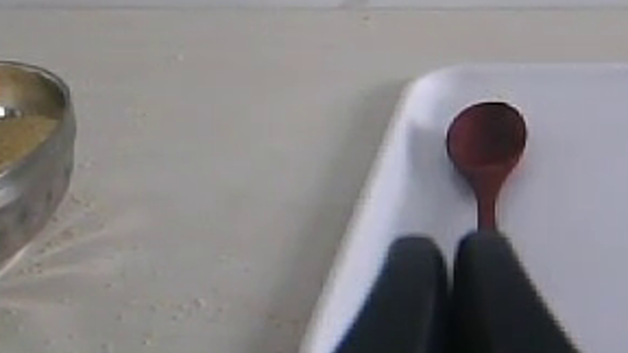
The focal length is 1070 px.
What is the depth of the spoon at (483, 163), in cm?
53.5
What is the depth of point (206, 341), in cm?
44.1
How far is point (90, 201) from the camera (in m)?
0.542
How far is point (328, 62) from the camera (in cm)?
66.2
